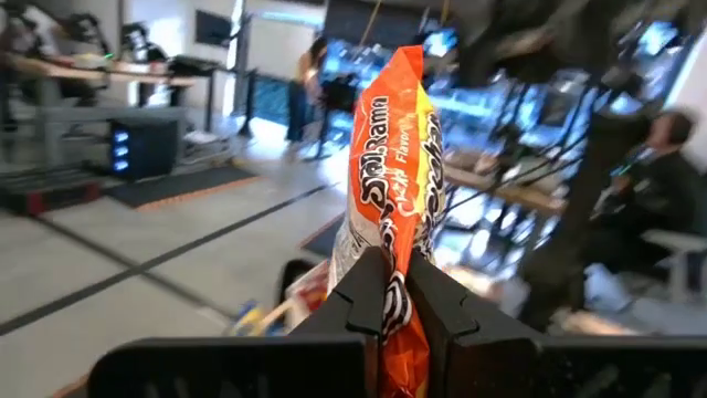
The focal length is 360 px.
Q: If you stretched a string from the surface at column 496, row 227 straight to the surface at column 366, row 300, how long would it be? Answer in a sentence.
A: My estimate is 10.8 ft.
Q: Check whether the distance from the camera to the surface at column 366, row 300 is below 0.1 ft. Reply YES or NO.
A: NO.
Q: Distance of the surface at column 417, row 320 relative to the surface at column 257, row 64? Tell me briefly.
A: About 19.1 ft, straight-line.
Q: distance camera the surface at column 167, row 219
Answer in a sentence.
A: It's 9.1 ft away.
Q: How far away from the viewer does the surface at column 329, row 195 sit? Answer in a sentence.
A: The surface at column 329, row 195 sits about 14.1 ft away.
